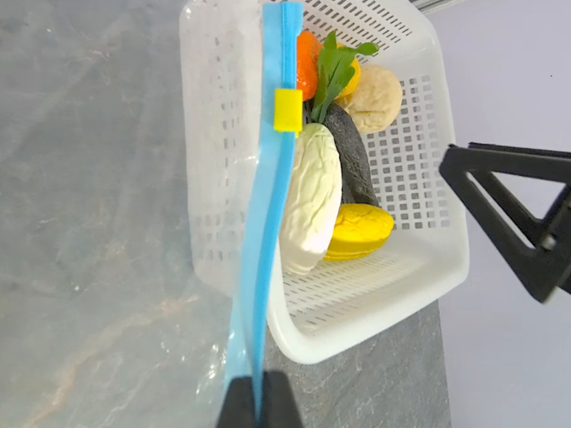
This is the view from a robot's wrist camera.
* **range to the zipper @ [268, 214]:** 10.5 centimeters.
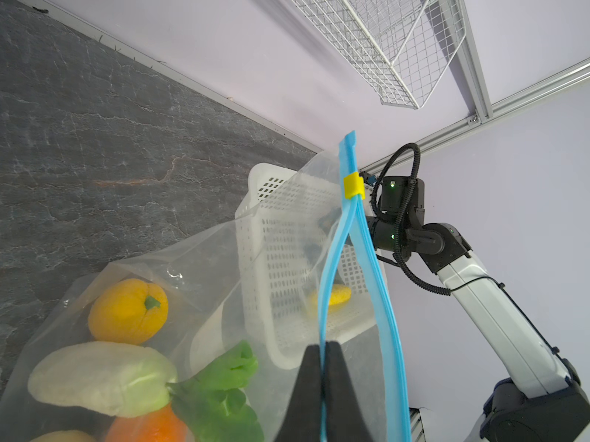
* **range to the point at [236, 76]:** 48.3 centimeters.
